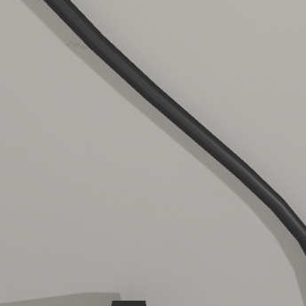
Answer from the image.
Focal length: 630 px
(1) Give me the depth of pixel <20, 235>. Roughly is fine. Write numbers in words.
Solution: Twelve centimetres.
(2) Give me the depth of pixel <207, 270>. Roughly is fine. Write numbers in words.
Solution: Twelve centimetres.
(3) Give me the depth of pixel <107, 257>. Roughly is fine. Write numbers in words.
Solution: Twelve centimetres.
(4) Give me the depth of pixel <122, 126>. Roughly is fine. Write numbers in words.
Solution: Eleven centimetres.
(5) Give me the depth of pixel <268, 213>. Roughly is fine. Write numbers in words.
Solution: Eleven centimetres.
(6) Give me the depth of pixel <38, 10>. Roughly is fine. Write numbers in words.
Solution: Ten centimetres.
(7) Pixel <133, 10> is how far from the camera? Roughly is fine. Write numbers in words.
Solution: Ten centimetres.
